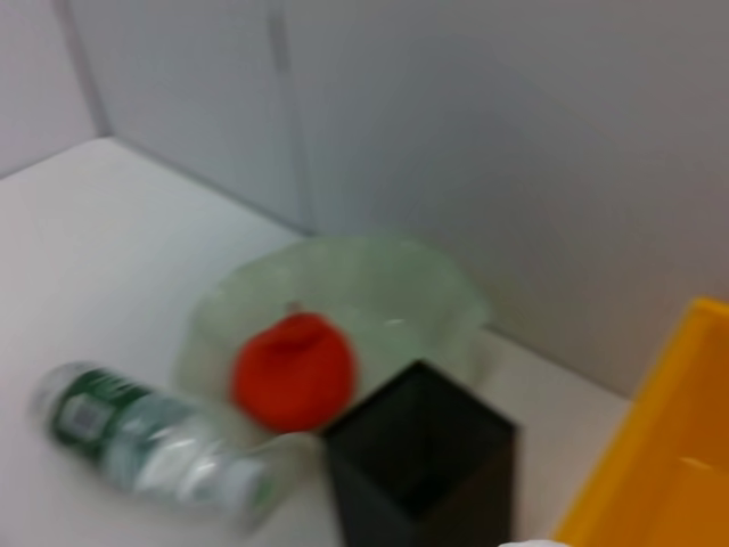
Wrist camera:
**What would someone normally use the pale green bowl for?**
Holding or serving food, such as fruit.

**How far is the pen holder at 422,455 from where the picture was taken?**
~41.2cm

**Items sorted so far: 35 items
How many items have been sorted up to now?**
So far, 35 items have been sorted.

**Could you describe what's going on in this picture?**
A slightly blurry view shows a white surface against a plain grey wall. A pale green bowl with a round red item in it sits near a clear bottle with a green label and an open black container. Part of a yellow-orange bin shows at the right edge.

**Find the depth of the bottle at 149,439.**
~42.2cm

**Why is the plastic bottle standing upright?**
It isn't; it's lying on its side.

